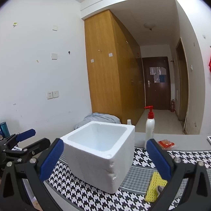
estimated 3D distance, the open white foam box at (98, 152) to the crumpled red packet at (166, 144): 0.35 m
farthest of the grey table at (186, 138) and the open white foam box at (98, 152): the grey table
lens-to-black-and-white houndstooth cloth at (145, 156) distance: 0.36 m
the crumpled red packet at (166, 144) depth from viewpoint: 0.37 m
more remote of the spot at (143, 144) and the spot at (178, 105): the spot at (178, 105)
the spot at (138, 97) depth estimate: 2.65 m
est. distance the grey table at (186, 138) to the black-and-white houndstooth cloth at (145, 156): 0.29 m
